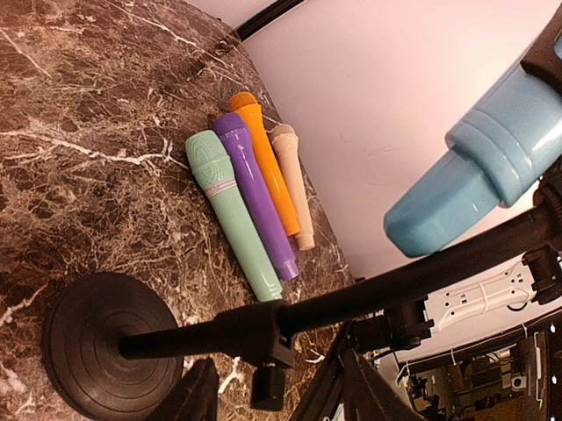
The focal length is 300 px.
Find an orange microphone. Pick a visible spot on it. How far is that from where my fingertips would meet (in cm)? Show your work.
Where the fingertips would meet: pixel (281, 370), depth ≈ 9.2 cm
Orange microphone: pixel (244, 104), depth ≈ 43.5 cm
Ahead = object depth - fingertip depth = 43.5 - 9.2 = 34.3 cm
Right of the fingertips ≈ -4.7 cm
Down from the fingertips ≈ -21.5 cm
Total distance = sqrt(ahead^2 + right^2 + down^2) = sqrt(34.3^2 + (-4.7)^2 + (-21.5)^2) = 40.8 cm
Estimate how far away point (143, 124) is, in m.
0.294
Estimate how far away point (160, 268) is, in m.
0.247
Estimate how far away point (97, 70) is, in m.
0.256
